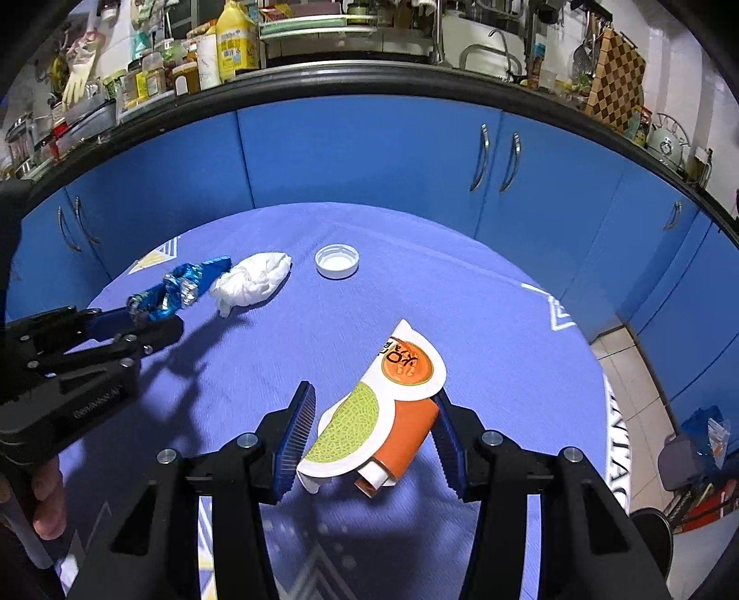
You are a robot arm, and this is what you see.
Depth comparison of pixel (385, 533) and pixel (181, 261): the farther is pixel (181, 261).
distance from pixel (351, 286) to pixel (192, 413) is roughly 0.170 m
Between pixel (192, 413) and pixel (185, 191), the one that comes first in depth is pixel (192, 413).
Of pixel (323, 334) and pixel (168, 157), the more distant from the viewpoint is pixel (168, 157).
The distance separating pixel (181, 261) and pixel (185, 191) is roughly 0.147 m.
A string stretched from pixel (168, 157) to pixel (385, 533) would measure 0.487 m.
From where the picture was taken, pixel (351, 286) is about 0.253 m away.
